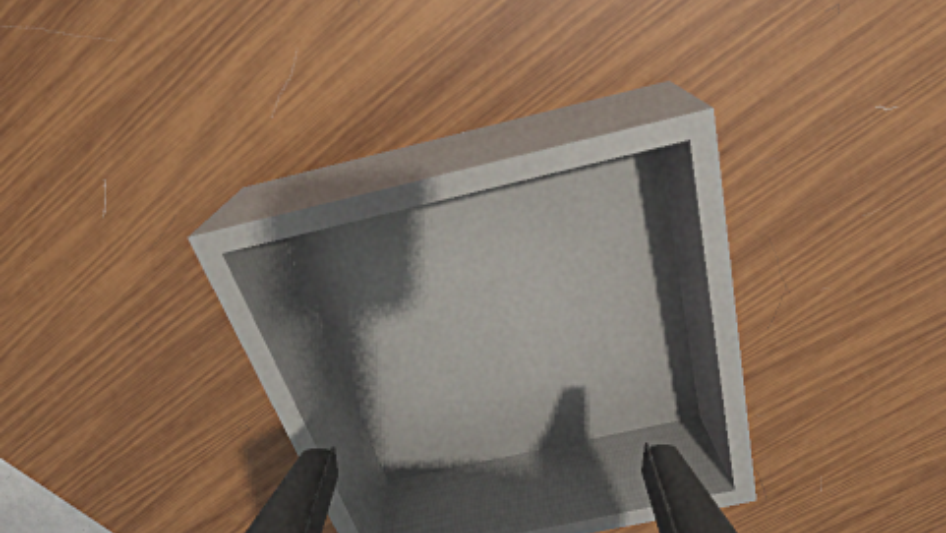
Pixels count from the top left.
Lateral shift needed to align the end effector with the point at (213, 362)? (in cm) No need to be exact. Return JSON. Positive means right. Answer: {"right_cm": -10}
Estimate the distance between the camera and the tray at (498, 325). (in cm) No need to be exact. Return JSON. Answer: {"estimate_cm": 20}
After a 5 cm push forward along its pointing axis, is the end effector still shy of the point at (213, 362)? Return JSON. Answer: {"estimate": true}
